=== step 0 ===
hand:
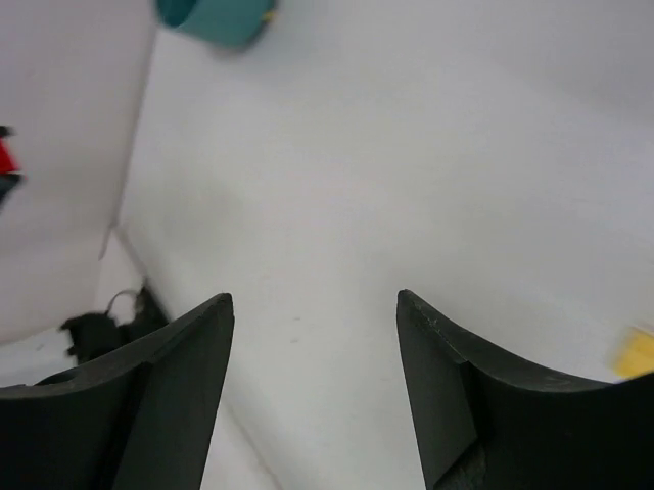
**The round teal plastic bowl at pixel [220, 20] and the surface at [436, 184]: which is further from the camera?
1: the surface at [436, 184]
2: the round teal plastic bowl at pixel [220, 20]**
2

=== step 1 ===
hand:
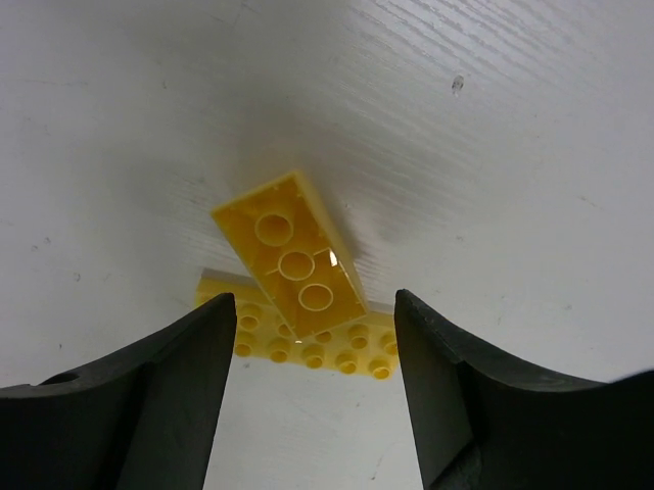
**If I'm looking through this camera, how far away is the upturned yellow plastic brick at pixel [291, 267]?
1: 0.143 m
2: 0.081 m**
1

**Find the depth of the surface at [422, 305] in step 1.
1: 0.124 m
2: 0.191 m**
1

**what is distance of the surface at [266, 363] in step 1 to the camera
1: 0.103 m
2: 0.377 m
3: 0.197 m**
3

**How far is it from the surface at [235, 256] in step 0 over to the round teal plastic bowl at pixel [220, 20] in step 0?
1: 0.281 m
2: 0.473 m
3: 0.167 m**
1

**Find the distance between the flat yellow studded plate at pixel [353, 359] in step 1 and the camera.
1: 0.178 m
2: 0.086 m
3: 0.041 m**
1

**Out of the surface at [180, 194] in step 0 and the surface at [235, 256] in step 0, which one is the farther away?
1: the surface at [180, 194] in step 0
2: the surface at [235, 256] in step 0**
1

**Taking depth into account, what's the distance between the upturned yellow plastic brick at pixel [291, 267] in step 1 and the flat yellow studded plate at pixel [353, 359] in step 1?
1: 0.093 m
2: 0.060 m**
2

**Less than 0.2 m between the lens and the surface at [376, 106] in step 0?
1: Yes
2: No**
2

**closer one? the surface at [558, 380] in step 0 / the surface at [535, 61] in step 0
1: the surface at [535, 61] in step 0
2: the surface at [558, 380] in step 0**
2

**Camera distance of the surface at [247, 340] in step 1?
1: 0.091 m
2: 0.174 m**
2

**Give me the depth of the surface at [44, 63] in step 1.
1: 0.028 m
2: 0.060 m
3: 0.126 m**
3

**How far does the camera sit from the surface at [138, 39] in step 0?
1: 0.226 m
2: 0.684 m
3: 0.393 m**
2

